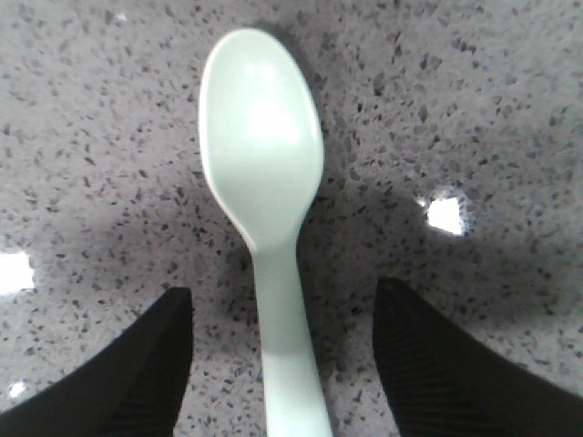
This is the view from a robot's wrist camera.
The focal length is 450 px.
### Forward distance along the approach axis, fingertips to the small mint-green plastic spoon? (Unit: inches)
It's 0.8 inches.

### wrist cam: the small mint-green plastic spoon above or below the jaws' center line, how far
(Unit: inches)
Jog 1.6 inches up.

